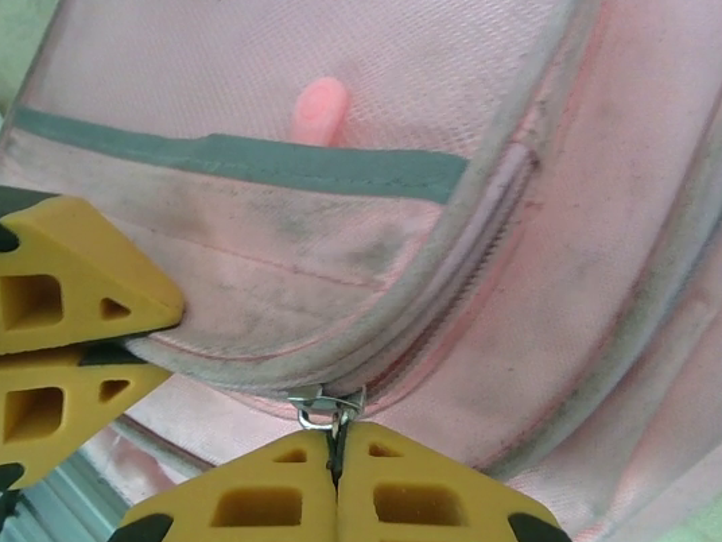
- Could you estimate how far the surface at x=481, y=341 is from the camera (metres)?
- Looks like 0.119 m.
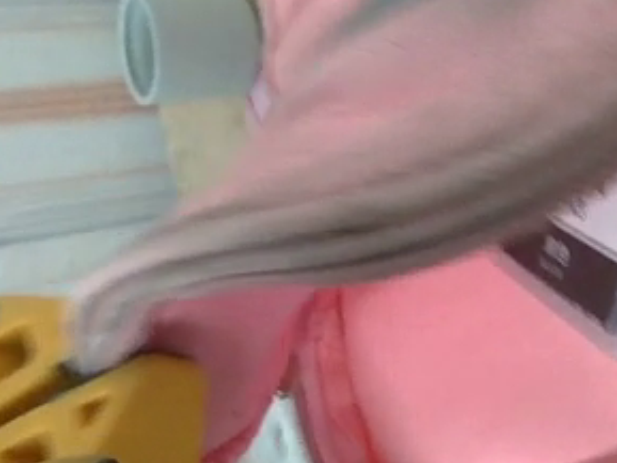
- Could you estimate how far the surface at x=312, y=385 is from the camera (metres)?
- Looks like 0.263 m.
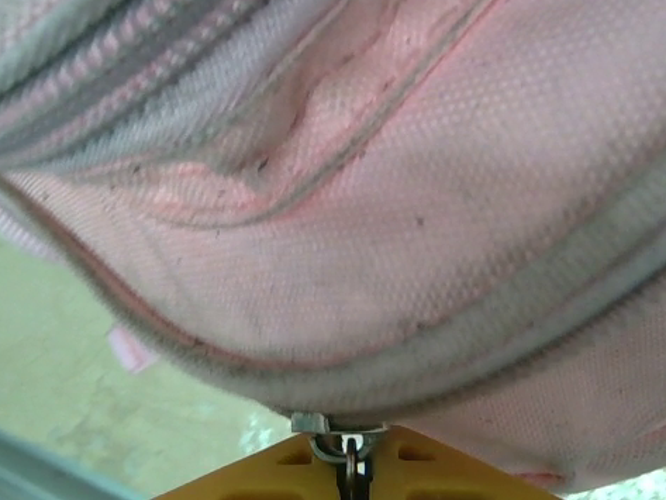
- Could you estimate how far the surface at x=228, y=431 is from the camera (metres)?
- Looks like 0.262 m.
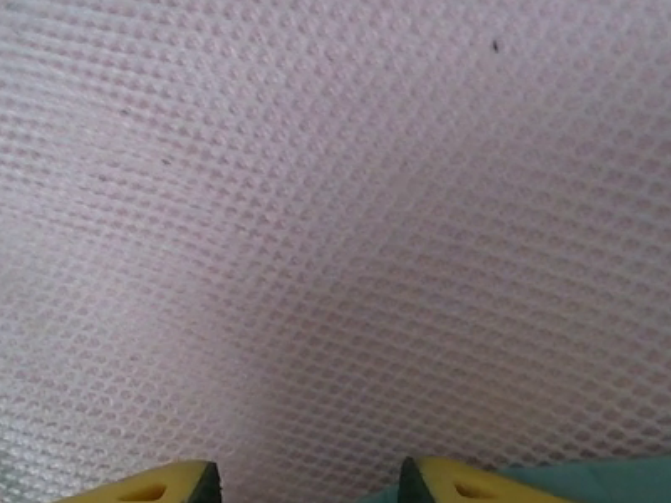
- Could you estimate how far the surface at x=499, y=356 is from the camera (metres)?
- Looks like 0.083 m.
